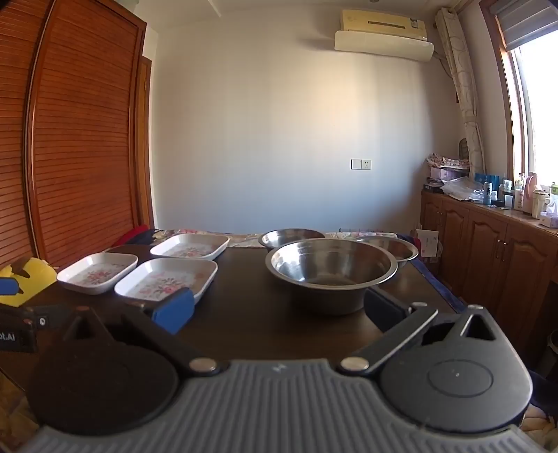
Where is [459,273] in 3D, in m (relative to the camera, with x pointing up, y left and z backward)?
(-0.304, -1.197, -1.411)

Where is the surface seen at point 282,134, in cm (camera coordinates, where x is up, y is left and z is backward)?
(79.2, -1.1, -207.0)

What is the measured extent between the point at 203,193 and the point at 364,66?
1.852 metres

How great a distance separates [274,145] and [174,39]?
159.4 centimetres

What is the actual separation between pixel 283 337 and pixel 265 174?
6.526 feet

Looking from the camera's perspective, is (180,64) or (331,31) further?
(180,64)

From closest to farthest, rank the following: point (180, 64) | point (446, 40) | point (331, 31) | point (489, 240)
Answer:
point (489, 240)
point (446, 40)
point (331, 31)
point (180, 64)

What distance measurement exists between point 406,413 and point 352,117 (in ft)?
7.361

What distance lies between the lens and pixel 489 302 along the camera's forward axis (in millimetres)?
1040

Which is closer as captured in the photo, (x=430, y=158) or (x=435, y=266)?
(x=435, y=266)

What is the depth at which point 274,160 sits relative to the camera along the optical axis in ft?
6.977

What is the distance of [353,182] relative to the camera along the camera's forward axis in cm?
210.4

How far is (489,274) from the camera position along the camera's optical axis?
1.076m

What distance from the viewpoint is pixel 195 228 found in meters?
2.336

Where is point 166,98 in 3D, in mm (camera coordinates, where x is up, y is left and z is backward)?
(1244, 1097, -2068)

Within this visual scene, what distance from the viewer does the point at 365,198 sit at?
212.3cm

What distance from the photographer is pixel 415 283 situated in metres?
0.362

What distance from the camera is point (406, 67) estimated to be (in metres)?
1.787

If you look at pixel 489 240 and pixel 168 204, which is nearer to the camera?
pixel 489 240

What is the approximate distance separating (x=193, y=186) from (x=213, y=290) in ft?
6.769

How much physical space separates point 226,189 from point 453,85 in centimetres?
238.7

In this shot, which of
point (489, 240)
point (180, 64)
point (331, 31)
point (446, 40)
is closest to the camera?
point (489, 240)

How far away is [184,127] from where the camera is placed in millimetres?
2125
